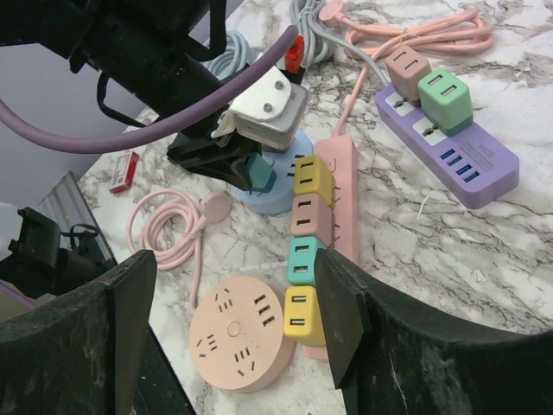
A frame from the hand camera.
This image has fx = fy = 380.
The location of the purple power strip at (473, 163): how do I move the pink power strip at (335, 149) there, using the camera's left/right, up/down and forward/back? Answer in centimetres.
right: 9.9 cm, down: 2.6 cm, back: 8.6 cm
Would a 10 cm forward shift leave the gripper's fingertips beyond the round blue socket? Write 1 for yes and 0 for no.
0
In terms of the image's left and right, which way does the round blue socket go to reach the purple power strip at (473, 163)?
right
